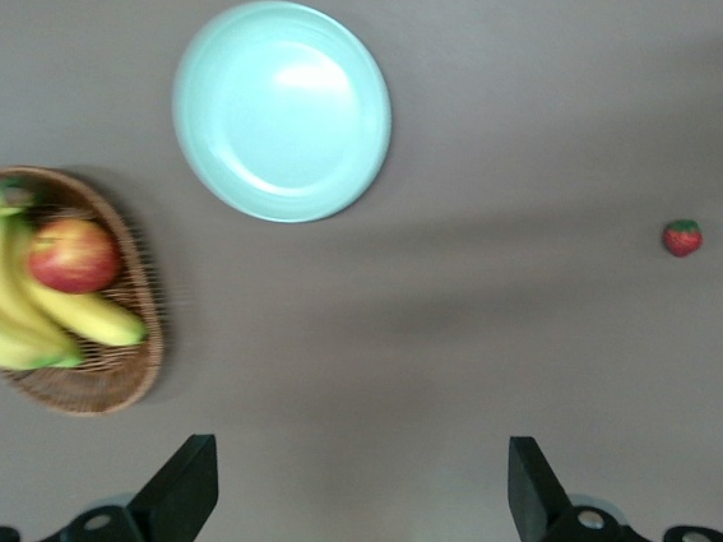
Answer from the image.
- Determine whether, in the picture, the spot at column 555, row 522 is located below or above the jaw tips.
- Below
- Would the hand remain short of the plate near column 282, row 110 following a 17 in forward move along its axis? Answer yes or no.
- No
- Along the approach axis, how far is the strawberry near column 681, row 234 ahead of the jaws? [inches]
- 12.3 in
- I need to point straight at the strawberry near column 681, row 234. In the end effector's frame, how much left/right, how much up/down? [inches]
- Right: 11.2 in, then up: 2.3 in
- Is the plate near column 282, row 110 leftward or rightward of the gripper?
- Left
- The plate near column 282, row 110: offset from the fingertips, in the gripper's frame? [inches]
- Left: 3.9 in, then up: 7.0 in, then forward: 12.9 in
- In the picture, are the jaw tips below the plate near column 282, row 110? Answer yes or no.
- Yes
